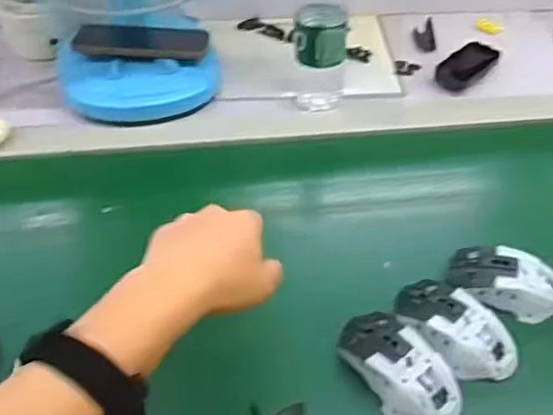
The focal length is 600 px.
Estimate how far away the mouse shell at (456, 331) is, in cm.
53.8
